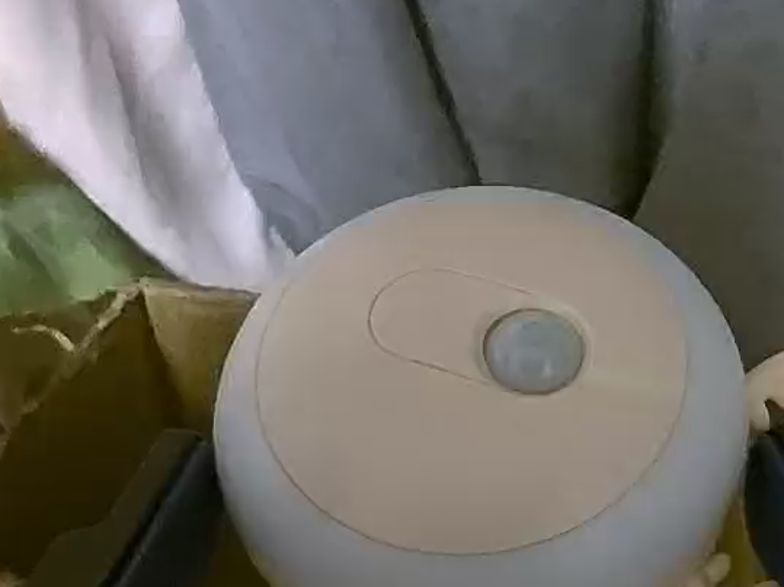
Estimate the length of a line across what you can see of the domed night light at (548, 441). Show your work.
Physical span ≈ 6.2 cm
Edges: (223, 375), (739, 481)
Span in the image = sqrt((739 - 223)^2 + (481 - 375)^2) = 527 px
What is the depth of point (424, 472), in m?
0.090
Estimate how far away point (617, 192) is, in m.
0.338
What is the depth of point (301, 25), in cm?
29.4
